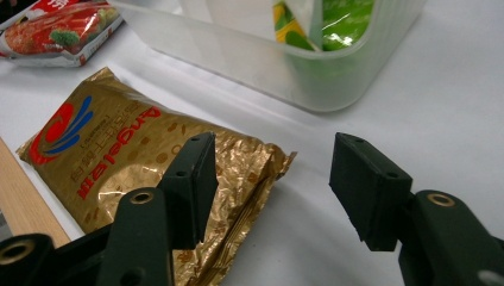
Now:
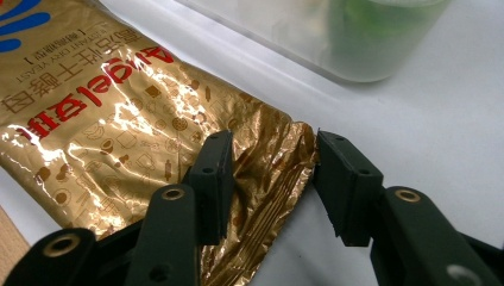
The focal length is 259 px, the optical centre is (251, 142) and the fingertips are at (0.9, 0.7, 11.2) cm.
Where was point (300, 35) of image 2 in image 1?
[275, 79]
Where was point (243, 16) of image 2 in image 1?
[232, 70]
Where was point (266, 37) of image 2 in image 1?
[252, 84]
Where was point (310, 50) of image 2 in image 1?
[284, 91]
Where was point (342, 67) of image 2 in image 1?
[312, 101]
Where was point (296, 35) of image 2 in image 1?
[273, 79]
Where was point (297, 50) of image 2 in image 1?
[276, 91]
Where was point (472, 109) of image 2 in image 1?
[433, 121]
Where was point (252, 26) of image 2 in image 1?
[241, 77]
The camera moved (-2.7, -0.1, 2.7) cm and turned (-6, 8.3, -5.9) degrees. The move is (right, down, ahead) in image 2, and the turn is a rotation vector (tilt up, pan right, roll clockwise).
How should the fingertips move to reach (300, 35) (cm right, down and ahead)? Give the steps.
Same point in image 1: (275, 79)
Lens distortion: small
With the camera's turn undone = (275, 79) rotated by (6, -8.3, 5.9) degrees = (246, 51)
Disparity in x = 246 − 300 = -54 px
Pixels from centre = 246 − 251 = -5 px
Depth = (focal length × move right − pixels from centre × move ahead) ÷ disparity = (259 × (-2.7) − (-5) × 2.7) ÷ (-54) = (-699.3 − (-13.5)) ÷ (-54) = -685.8 ÷ (-54) = 12.7 cm
Right of the camera = (x − centre x) × depth ÷ focal length = (300 − 251) × 12.7 ÷ 259 = 2.4 cm
Down from the camera = (y − centre y) × depth ÷ focal length = (35 − 142) × 12.7 ÷ 259 = -5.2 cm
Offset = (right, down, depth) − fingertips = (2.4, -5.2, 12.7) − (0.9, 0.7, 11.2) = (1.5, -5.9, 1.5) cm
Between the fingers? no
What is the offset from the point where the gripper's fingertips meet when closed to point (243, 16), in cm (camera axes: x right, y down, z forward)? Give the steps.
Same point in image 1: (232, 70)
Lens distortion: small
With the camera's turn undone = (232, 70) rotated by (6, -8.3, 5.9) degrees = (202, 34)
Disparity in x = 202 − 243 = -41 px
Pixels from centre = 202 − 251 = -49 px
Depth = (focal length × move right − pixels from centre × move ahead) ÷ disparity = (259 × (-2.7) − (-49) × 2.7) ÷ (-41) = (-699.3 − (-132.3)) ÷ (-41) = -567 ÷ (-41) = 13.8 cm
Right of the camera = (x − centre x) × depth ÷ focal length = (243 − 251) × 13.8 ÷ 259 = -0.4 cm
Down from the camera = (y − centre y) × depth ÷ focal length = (16 − 142) × 13.8 ÷ 259 = -6.7 cm
Offset = (right, down, depth) − fingertips = (-0.4, -6.7, 13.8) − (0.9, 0.7, 11.2) = (-1.3, -7.4, 2.6) cm
Between the fingers? no
